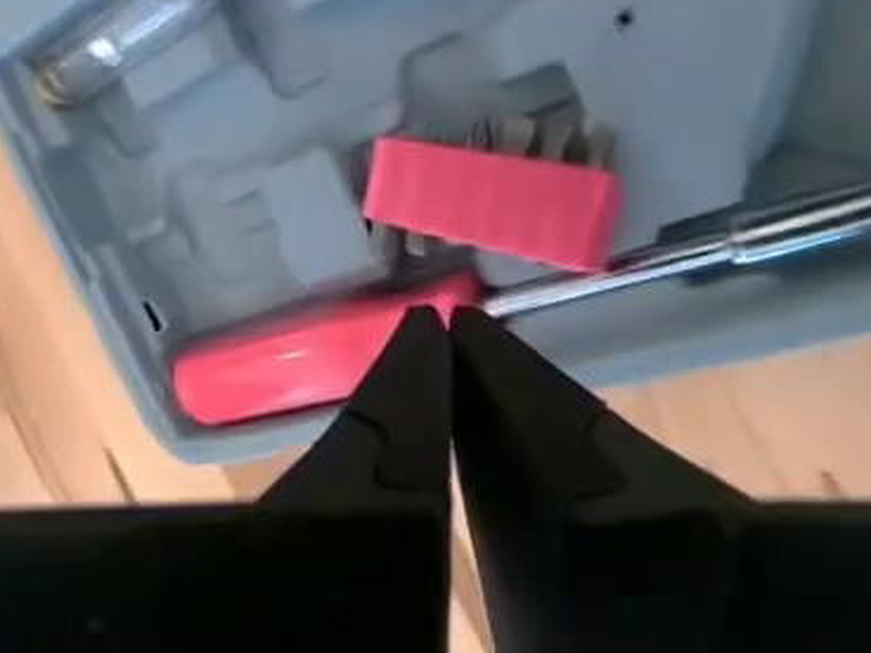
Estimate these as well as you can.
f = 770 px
Operator: Tell me how wide the red bit holder is. I need it in mm.
Robot: 19 millimetres.
Operator: Longest side of the red bit holder — how long?
(A) 25 millimetres
(B) 51 millimetres
Robot: B
Operator: Out of the red bit holder and the red-handled screwdriver, which one is the farther away?
(A) the red bit holder
(B) the red-handled screwdriver
Robot: B
